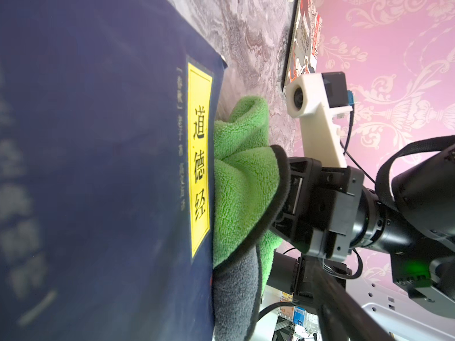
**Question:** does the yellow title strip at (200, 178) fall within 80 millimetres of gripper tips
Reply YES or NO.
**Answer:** YES

